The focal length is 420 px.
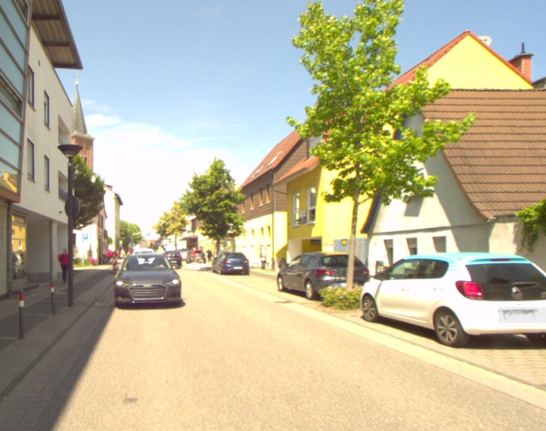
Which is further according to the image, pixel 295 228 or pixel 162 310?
pixel 295 228

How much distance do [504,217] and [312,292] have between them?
5087 millimetres

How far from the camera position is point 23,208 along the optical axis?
42.4ft

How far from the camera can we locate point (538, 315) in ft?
24.3

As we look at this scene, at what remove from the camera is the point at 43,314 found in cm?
947

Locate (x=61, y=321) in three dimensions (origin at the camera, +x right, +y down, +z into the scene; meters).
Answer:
(-4.83, 2.42, 8.72)

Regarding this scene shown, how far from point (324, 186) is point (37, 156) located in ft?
45.0

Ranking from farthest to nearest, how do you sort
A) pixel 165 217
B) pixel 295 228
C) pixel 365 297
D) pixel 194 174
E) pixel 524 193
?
pixel 165 217
pixel 194 174
pixel 295 228
pixel 524 193
pixel 365 297

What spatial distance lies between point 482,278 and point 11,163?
37.8 feet

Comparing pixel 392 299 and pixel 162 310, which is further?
pixel 162 310

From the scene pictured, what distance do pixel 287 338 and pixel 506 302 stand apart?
3.23 metres

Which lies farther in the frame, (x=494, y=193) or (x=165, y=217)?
(x=165, y=217)

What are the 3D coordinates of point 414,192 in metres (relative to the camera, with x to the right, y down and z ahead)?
(3.18, -0.49, 11.99)

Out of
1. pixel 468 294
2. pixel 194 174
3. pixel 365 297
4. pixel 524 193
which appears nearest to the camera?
pixel 468 294

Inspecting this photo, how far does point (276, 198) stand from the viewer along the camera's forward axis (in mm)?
30317

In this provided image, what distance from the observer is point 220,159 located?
98.0ft

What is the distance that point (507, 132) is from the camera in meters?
15.9

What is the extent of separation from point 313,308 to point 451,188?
5731 mm

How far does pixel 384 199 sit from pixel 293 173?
12851 mm

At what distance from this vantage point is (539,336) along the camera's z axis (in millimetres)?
7315

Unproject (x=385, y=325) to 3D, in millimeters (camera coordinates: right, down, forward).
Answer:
(2210, 2390, 10044)

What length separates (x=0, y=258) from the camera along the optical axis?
34.5ft

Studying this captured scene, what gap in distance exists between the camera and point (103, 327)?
831 centimetres
